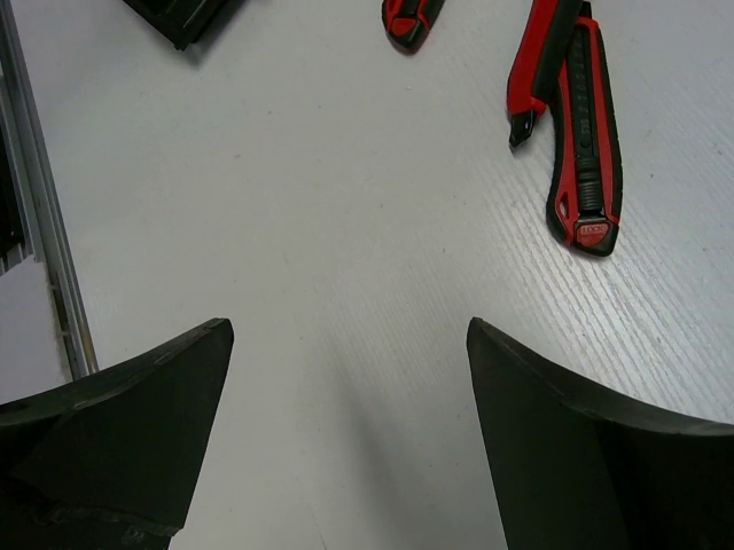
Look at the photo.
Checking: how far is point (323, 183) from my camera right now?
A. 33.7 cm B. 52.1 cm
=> A.
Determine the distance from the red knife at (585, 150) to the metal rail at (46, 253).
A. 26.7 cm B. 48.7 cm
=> B.
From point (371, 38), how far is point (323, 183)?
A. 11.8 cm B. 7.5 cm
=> A.
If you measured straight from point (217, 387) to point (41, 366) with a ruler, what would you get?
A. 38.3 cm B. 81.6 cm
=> A.
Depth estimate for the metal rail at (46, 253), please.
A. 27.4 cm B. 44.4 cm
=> B.
